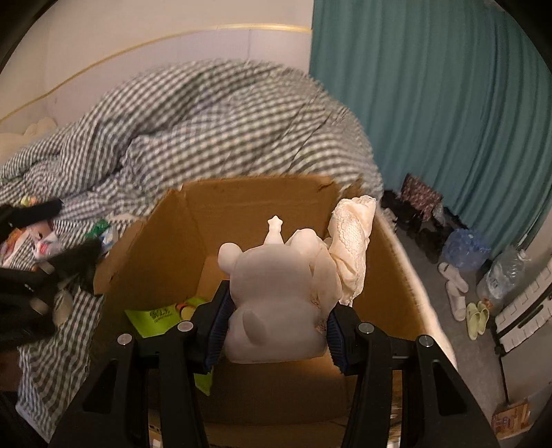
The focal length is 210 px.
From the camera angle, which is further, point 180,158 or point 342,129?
point 342,129

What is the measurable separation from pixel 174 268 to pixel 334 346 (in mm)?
239

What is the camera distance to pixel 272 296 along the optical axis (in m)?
0.093

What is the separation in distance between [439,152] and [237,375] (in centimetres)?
193.1

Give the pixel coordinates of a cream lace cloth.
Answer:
(352, 248)

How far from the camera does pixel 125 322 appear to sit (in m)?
0.148

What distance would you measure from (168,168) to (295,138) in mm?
250

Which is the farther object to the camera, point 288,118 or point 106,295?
point 288,118

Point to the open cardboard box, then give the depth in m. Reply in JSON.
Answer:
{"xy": [242, 207], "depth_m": 0.294}

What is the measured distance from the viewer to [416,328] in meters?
0.121

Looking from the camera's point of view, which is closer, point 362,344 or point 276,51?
point 362,344

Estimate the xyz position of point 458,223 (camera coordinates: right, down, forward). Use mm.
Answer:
(1705, -74, 1452)

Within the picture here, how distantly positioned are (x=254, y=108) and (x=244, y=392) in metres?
0.454

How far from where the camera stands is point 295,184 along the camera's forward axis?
274mm

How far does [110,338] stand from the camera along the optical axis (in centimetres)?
12.4

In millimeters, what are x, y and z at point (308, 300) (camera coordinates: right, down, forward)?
(15, 32, 95)

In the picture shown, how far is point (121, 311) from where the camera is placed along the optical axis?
14.7cm

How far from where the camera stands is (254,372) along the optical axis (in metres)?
0.219

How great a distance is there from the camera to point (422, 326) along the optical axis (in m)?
0.117
